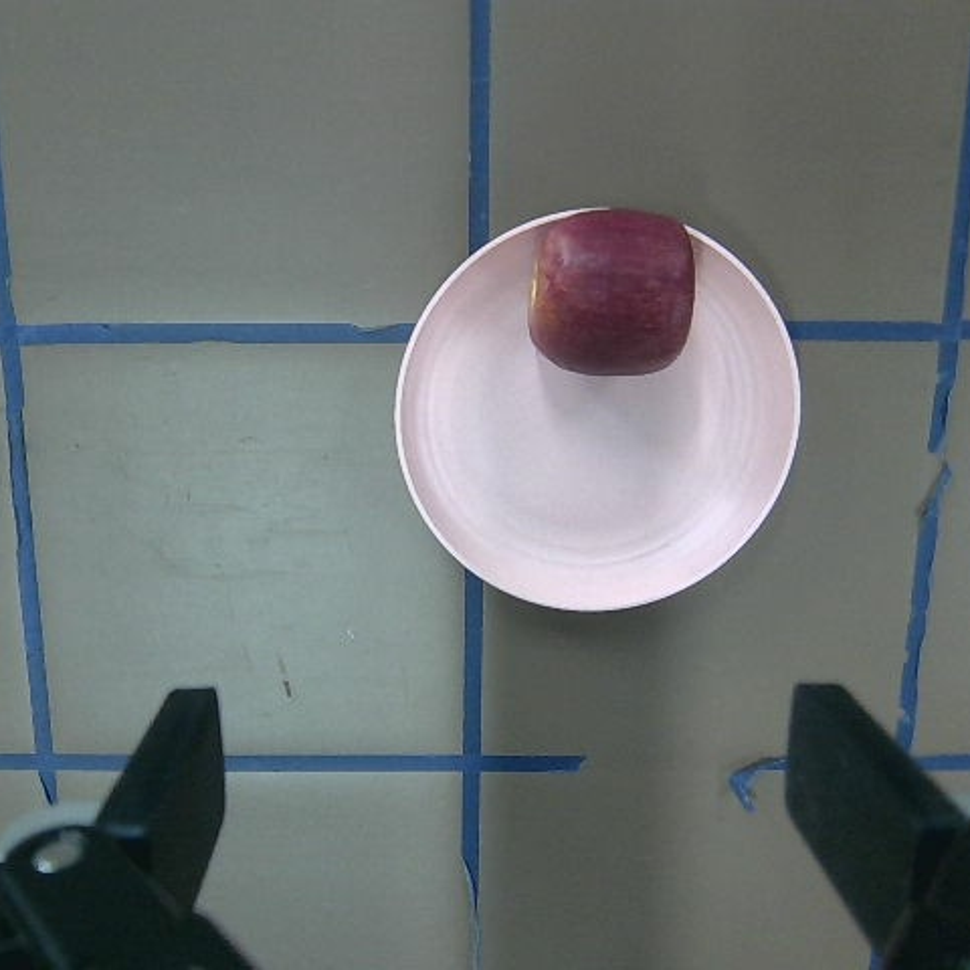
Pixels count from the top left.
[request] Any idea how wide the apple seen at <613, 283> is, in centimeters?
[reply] 6.8 cm.
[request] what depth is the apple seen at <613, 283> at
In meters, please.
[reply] 0.394 m.
